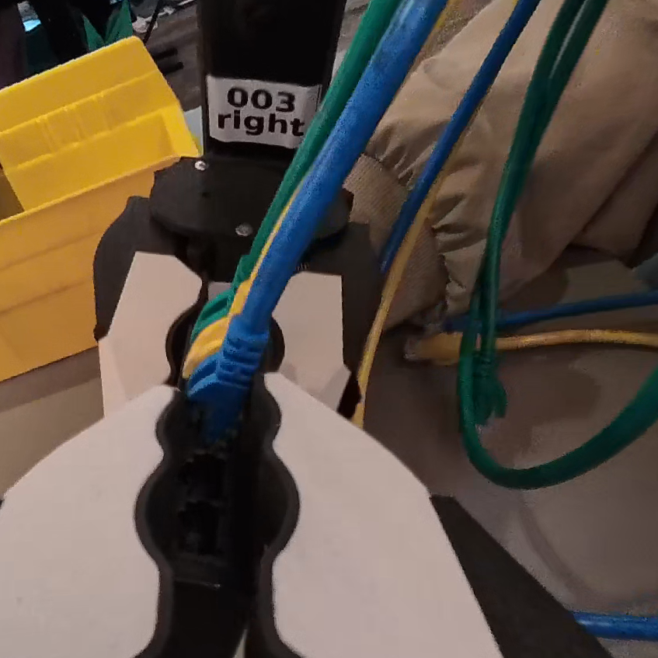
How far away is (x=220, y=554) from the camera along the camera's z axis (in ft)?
0.40

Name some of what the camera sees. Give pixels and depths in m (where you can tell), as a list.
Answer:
- blue cord [351, 113]
- blue plug [226, 368]: 0.126 m

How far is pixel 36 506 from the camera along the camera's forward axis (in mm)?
81

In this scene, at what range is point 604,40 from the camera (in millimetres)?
340

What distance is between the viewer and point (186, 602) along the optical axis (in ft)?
0.38
